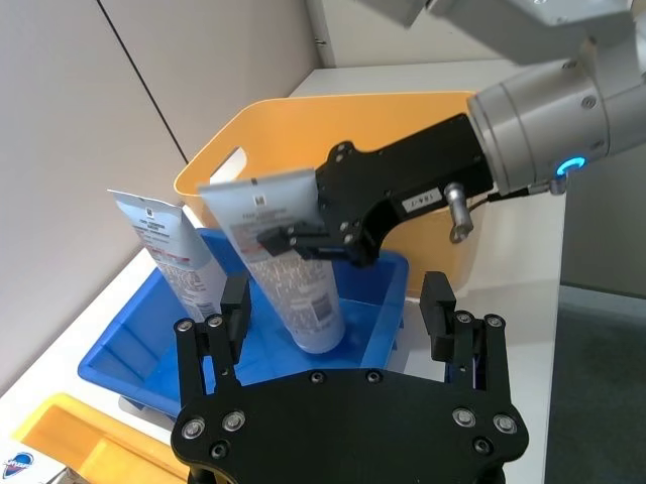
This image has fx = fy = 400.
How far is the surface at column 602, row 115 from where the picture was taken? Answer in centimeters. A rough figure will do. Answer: 17 cm or so.
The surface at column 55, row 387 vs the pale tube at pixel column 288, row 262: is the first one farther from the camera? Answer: Yes.
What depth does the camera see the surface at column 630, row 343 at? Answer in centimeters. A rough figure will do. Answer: Roughly 101 cm.
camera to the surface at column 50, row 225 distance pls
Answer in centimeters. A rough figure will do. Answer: Roughly 44 cm.
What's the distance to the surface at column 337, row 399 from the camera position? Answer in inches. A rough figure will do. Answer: 4 in or so.
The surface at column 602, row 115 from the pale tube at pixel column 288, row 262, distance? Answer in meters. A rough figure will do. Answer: Straight line: 0.18 m.
